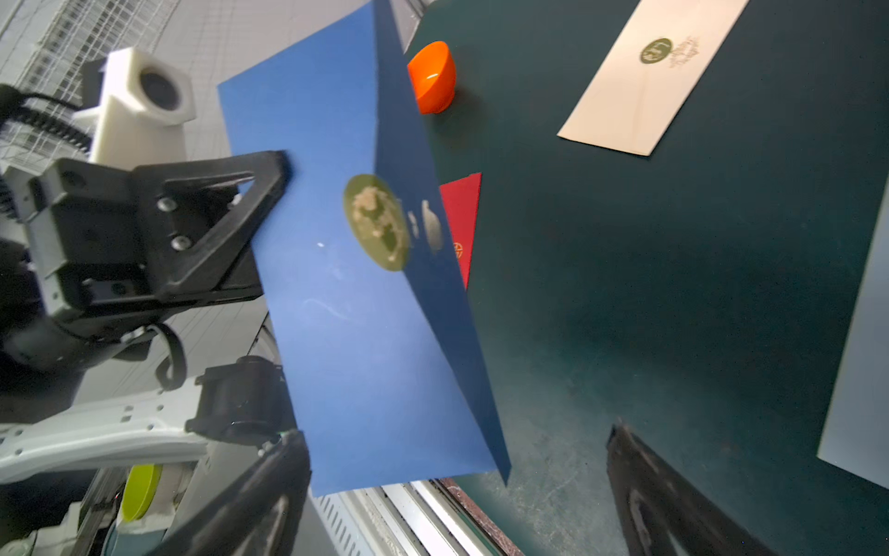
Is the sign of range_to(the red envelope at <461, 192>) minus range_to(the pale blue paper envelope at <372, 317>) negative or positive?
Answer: positive
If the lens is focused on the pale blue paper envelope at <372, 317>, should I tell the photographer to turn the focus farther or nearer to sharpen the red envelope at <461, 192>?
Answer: farther
